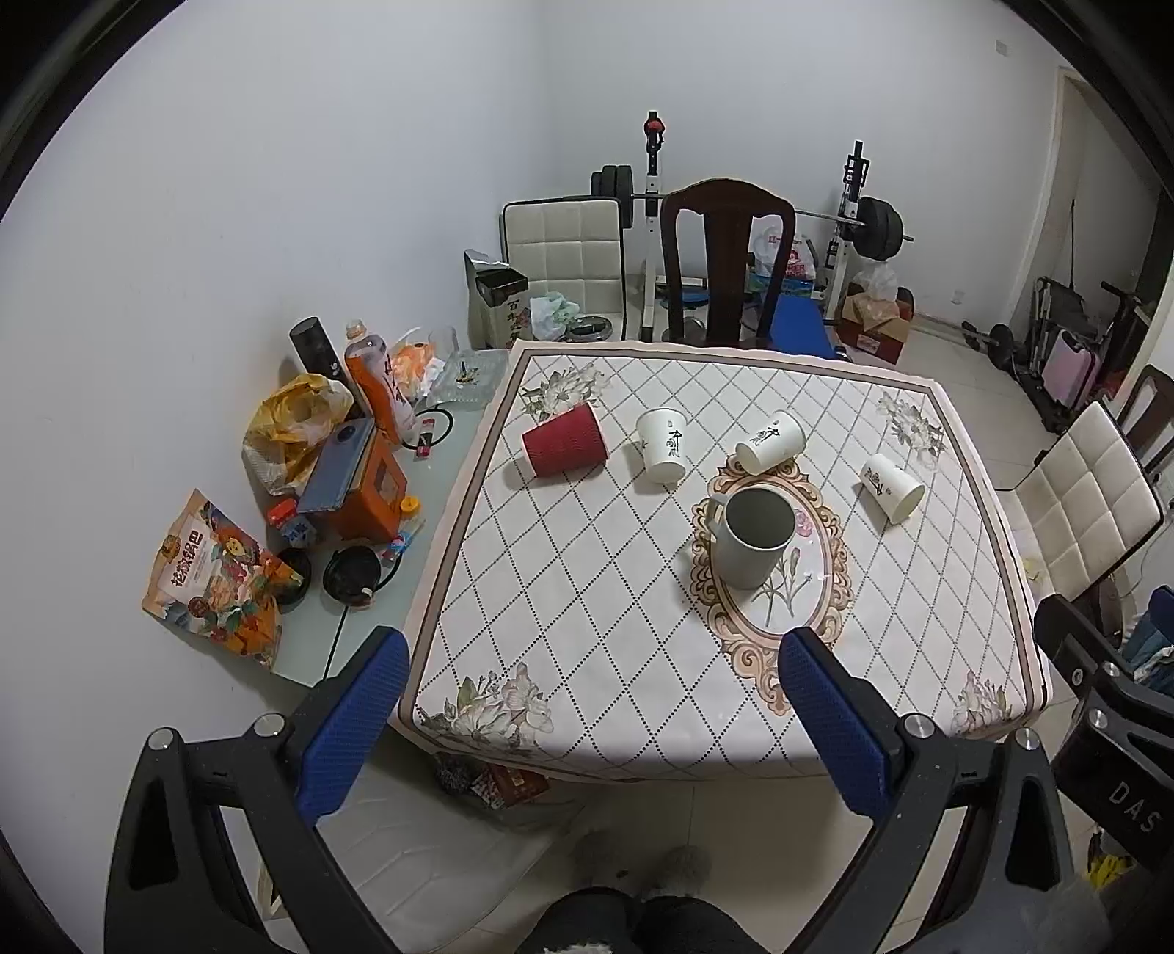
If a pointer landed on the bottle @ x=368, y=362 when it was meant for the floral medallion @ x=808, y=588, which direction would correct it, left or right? right
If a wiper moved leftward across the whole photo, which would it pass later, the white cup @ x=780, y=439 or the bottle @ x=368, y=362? the bottle
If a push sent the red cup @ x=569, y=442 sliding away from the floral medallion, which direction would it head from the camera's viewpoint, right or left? left
